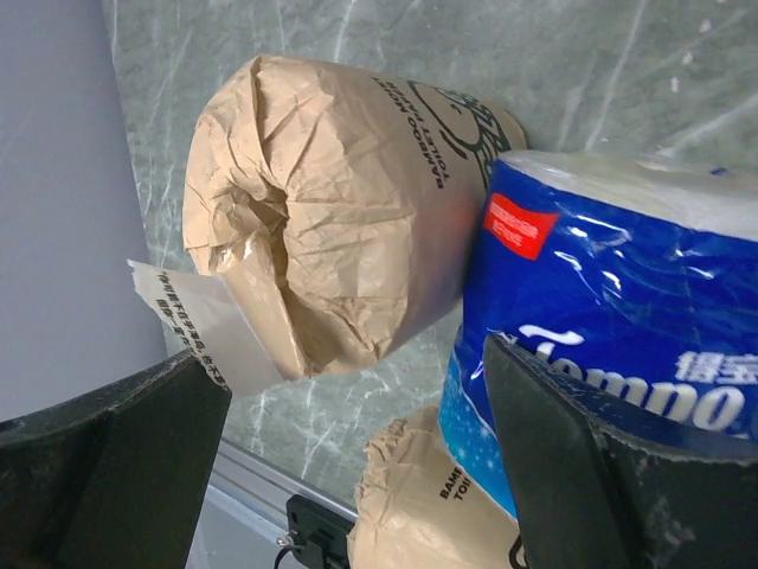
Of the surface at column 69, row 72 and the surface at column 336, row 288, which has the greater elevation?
The surface at column 336, row 288.
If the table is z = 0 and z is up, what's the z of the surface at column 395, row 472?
7.9 centimeters.
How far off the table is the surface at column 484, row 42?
0.0 centimeters.
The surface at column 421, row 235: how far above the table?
11.5 centimeters.
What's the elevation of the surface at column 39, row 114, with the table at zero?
5.3 centimeters.
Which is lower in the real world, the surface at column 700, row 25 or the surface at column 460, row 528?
The surface at column 700, row 25.
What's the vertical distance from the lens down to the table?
22.1 centimeters.
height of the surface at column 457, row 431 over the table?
9.3 centimeters.
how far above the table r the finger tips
10.9 centimeters.
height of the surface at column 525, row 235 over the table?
9.8 centimeters.
